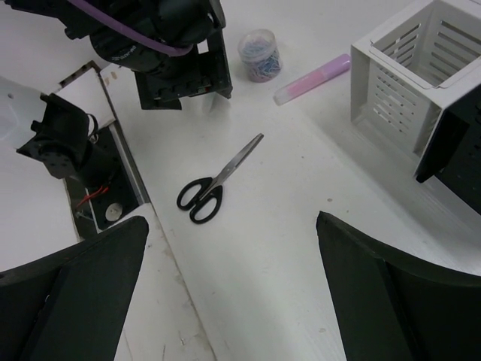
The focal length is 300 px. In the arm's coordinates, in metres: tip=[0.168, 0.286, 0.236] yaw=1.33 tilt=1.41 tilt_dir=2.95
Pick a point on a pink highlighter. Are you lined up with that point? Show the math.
Pink highlighter: pixel (336, 67)
Going straight down, the gripper lands at: (297, 292)
Offset right in the image ≈ 0.091 m
Offset up in the image ≈ 0.293 m
Image right, in the arm's axes = (cos(yaw), sin(yaw)) = (cos(1.33), sin(1.33)) = (0.238, 0.971)
Image up, in the arm's axes = (-sin(yaw), cos(yaw)) = (-0.971, 0.238)
Move = offset right × image right + offset up × image up = 0.091 × (0.238, 0.971) + 0.293 × (-0.971, 0.238) = (-0.263, 0.158) m
Goal = tip + move = (0.168, 0.286) + (-0.263, 0.158) = (-0.095, 0.444) m
Length of the move = √((-0.263)² + 0.158²) = 0.307 m
Lined up (within 0.02 m)? 0.307 ≥ 0.02, so no
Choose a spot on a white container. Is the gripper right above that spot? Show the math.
White container: pixel (416, 64)
Going straight down, the gripper lands at: (297, 292)
Offset right in the image ≈ 0.172 m
Offset up in the image ≈ 0.228 m
Image right, in the arm's axes = (cos(yaw), sin(yaw)) = (cos(1.33), sin(1.33)) = (0.238, 0.971)
Image up, in the arm's axes = (-sin(yaw), cos(yaw)) = (-0.971, 0.238)
Move = offset right × image right + offset up × image up = 0.172 × (0.238, 0.971) + 0.228 × (-0.971, 0.238) = (-0.180, 0.221) m
Goal = tip + move = (0.168, 0.286) + (-0.180, 0.221) = (-0.012, 0.507) m
Length of the move = √((-0.180)² + 0.221²) = 0.285 m
Lined up (within 0.02 m)? 0.285 ≥ 0.02, so no
